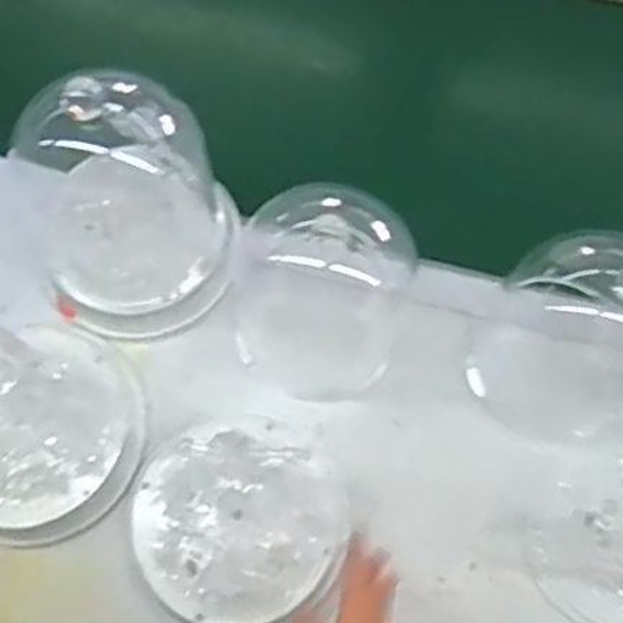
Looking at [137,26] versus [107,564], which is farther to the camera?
[137,26]

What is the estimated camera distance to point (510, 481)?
0.65 meters

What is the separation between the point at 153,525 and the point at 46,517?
72mm

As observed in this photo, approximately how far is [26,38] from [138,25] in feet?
0.47

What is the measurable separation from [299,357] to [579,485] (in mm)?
225

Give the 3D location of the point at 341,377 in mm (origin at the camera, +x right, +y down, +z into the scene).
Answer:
(23, 50, 678)

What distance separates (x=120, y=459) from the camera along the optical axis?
627 mm

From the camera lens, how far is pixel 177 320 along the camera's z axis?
668 millimetres

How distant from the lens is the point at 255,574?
59.3 cm

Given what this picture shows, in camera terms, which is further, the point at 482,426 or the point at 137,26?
the point at 137,26

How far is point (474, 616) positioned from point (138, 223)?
363mm

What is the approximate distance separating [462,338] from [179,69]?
67.1 cm

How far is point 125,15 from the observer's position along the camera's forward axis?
1.11 m

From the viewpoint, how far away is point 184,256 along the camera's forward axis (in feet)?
2.11

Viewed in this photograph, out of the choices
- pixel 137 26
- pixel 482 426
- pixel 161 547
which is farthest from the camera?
pixel 137 26

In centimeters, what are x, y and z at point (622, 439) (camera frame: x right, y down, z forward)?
(22.9, 9.4, 65.3)

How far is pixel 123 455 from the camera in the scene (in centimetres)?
62.9

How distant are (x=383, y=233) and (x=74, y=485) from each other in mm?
272

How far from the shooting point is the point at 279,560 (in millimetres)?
595

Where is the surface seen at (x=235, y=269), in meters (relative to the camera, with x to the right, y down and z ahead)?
(-0.058, -0.032, 0.671)

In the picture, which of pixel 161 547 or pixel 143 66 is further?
pixel 143 66

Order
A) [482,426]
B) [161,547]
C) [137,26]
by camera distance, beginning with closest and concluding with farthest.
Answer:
1. [161,547]
2. [482,426]
3. [137,26]

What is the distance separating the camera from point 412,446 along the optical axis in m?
0.67
